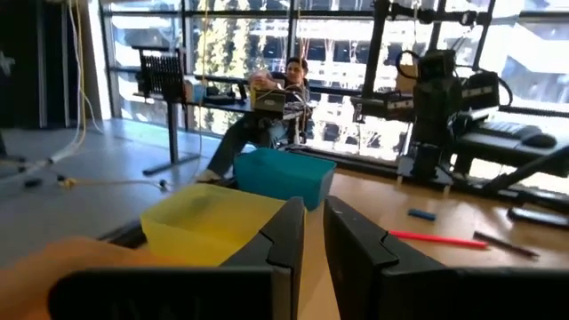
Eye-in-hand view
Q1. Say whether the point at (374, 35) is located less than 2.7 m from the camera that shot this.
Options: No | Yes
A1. Yes

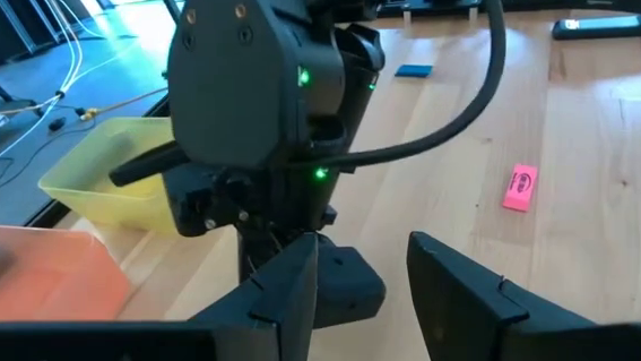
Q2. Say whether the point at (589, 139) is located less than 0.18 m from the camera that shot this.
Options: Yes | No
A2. No

